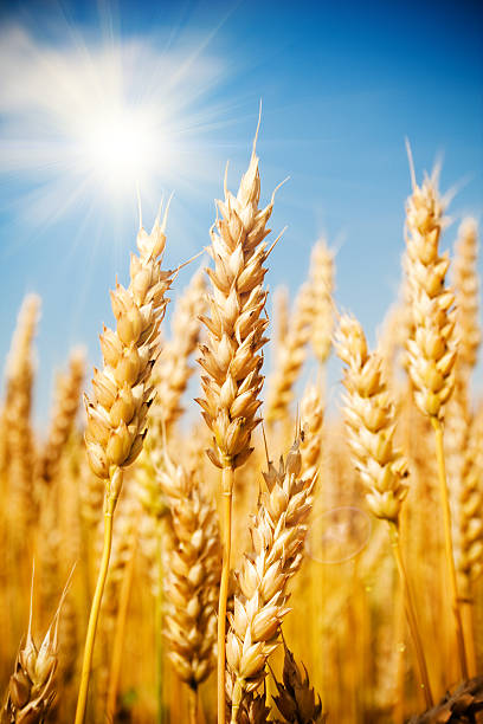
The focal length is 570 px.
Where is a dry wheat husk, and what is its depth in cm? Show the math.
Position in the image: (234, 321)
Endpoints: (227, 467), (253, 143)
Size in pixels = sqrt((253 - 227)^2 + (467 - 143)^2) = 325 px
Physical size ≈ 8.5 cm
Distance = focal length * physical size / size in pixels = 570 * 8.5 / 325 = 14.9 cm
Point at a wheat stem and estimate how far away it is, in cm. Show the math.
Position in the image: (450, 542)
Endpoints: (436, 417), (464, 677)
Size in pixels = sqrt((464 - 436)^2 + (677 - 417)^2) = 262 px
Physical size ≈ 8.6 cm
Distance = focal length * physical size / size in pixels = 570 * 8.6 / 262 = 18.7 cm
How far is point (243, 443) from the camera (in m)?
0.145
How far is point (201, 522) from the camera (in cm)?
19.5
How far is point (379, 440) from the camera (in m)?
0.191
